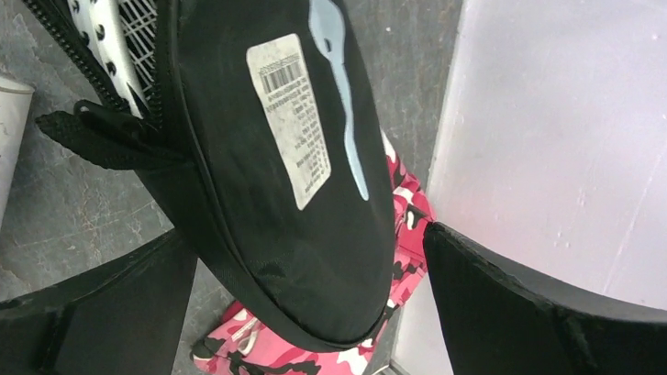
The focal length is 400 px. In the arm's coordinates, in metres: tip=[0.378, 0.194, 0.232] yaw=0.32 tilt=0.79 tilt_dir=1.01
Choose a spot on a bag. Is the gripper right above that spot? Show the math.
Bag: at (269, 369)
Spot straight below the gripper: (139, 115)
Offset right in the picture ≈ 0.080 m
Offset up in the picture ≈ -0.297 m
Picture right, in the arm's axes = (cos(yaw), sin(yaw)) = (cos(0.32), sin(0.32)) = (0.949, 0.315)
Picture up, in the arm's axes = (-sin(yaw), cos(yaw)) = (-0.315, 0.949)
Move = offset right × picture right + offset up × picture up = 0.080 × (0.949, 0.315) + (-0.297) × (-0.315, 0.949) = (0.169, -0.257) m
Target = tip + move = (0.378, 0.194) + (0.169, -0.257) = (0.547, -0.063) m
Length of the move = √(0.169² + (-0.257)²) = 0.308 m
Lined up (within 0.02 m)? 0.308 ≥ 0.02, so no
